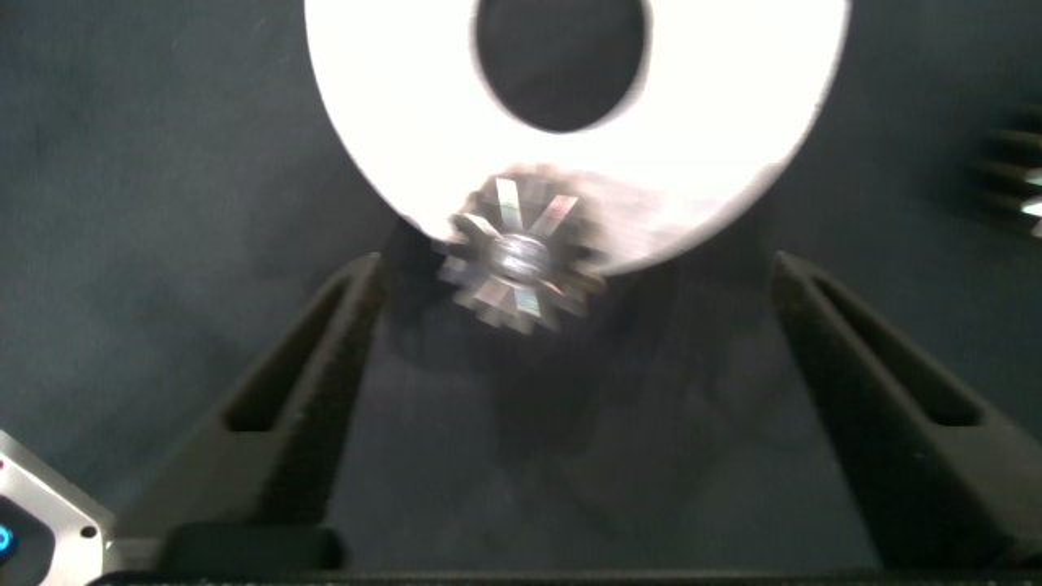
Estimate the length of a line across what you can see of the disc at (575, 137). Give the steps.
True span ≈ 13.0 cm
Endpoints: (339, 137), (805, 137)
Span in the image = 805 - 339 = 466 px
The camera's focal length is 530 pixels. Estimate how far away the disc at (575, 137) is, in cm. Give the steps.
Depth = focal length * true span / span in the image = 530 * 13.0 / 466 = 14.8 cm
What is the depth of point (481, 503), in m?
0.217
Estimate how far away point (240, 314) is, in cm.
19.1
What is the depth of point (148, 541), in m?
0.062
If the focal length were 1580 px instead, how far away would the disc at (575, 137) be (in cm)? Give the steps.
Depth = focal length * true span / span in the image = 1580 * 13.0 / 466 = 44.1 cm
